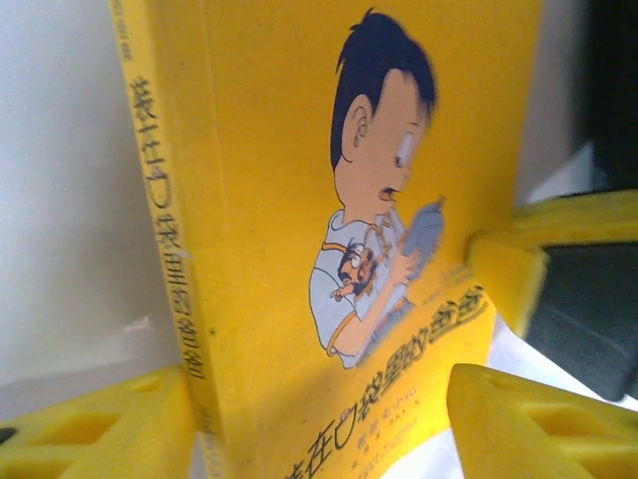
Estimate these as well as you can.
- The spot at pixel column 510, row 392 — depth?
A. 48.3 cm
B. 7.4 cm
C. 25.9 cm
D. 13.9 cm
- B
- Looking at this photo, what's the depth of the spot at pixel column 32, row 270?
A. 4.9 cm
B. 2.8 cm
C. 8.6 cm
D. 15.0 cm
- C
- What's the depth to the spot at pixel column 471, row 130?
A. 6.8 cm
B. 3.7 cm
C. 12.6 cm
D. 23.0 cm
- C
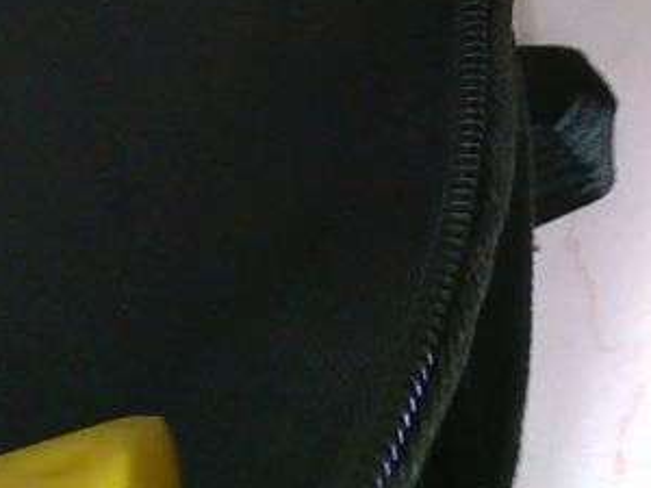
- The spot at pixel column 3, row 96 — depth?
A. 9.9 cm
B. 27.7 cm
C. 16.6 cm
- C
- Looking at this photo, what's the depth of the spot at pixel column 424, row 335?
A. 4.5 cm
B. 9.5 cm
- B
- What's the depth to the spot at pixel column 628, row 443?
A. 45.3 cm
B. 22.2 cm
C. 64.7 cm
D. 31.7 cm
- B
